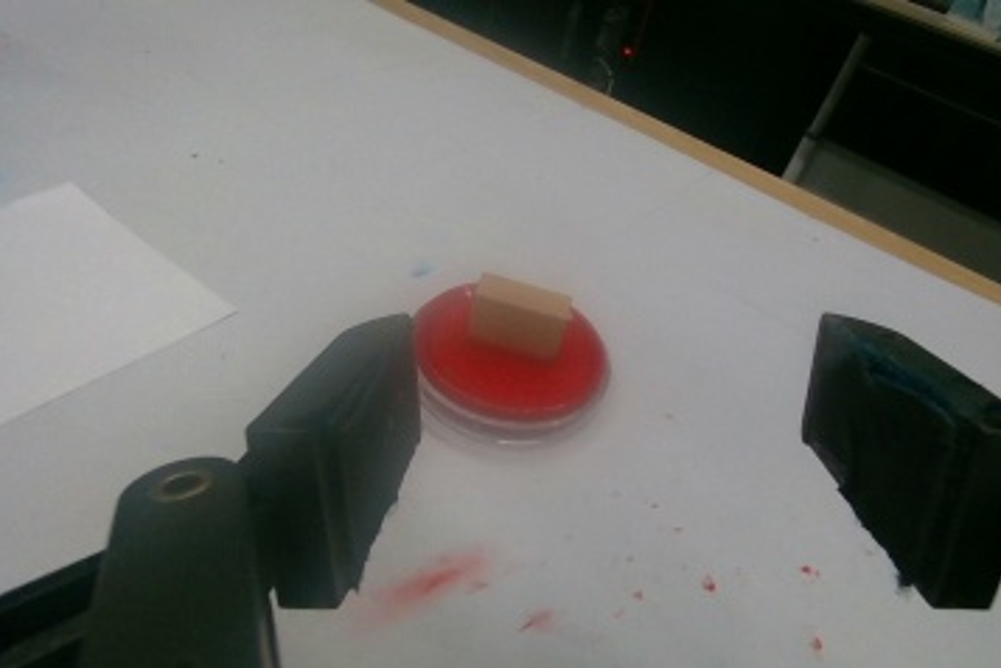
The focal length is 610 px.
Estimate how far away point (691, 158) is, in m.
0.47
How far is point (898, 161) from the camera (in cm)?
152.9
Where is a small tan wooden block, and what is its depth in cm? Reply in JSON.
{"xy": [520, 310], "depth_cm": 22.0}
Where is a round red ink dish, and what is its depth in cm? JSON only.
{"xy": [503, 397], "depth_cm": 21.7}
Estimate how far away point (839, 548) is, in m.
0.22
